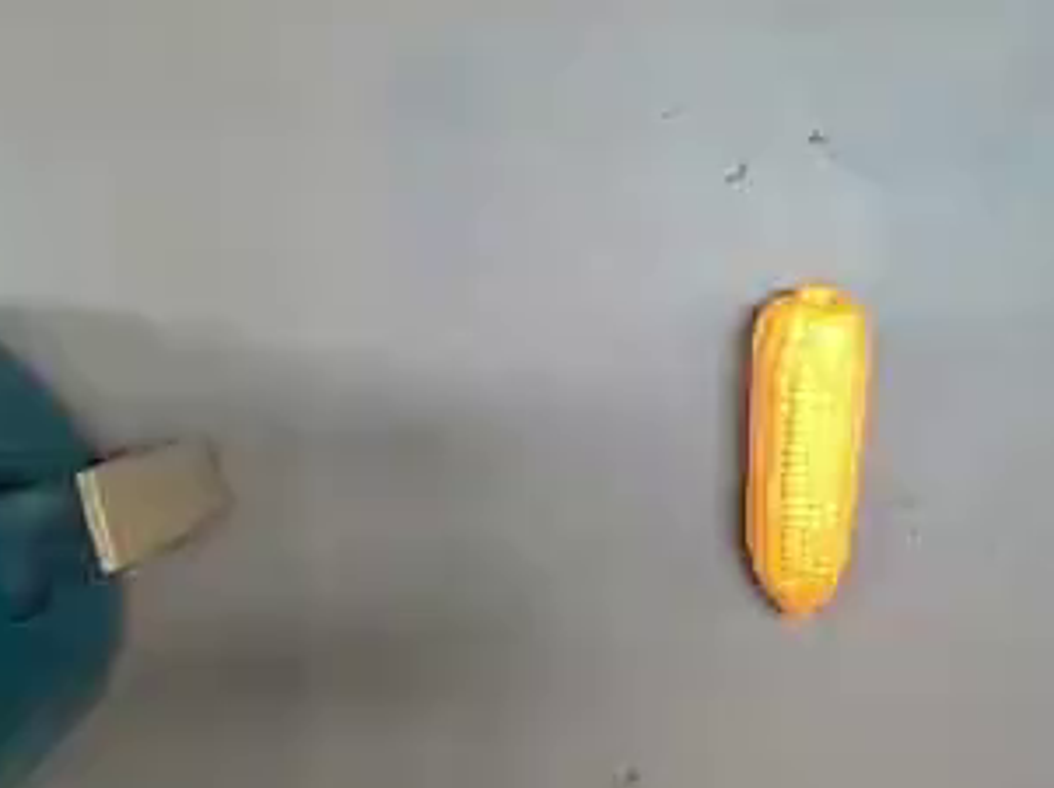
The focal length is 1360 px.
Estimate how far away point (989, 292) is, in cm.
56.3
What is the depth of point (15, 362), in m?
0.560
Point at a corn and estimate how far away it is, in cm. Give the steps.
Position in the image: (807, 344)
Endpoints: (802, 615), (813, 289)
Apparent size = √((813 - 802)² + (615 - 289)²) = 326 px
Actual size ≈ 13.3 cm
Depth = focal length × actual size / apparent size = 1360 × 13.3 / 326 = 55.5 cm
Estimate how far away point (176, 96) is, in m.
0.553
